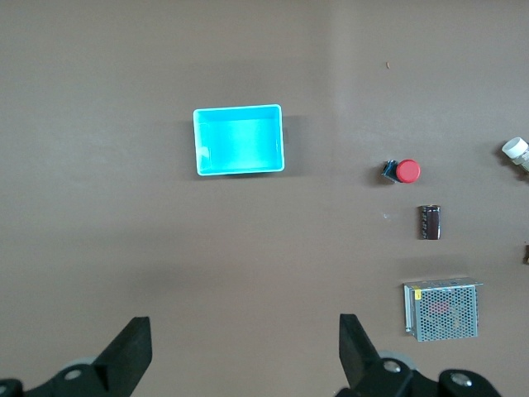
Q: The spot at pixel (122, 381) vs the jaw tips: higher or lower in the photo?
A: Lower
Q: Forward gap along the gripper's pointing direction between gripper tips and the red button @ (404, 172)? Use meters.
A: Around 0.360 m
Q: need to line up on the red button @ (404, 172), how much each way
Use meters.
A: 0.232 m right, 0.079 m up
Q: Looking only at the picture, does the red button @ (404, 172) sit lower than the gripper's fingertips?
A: No
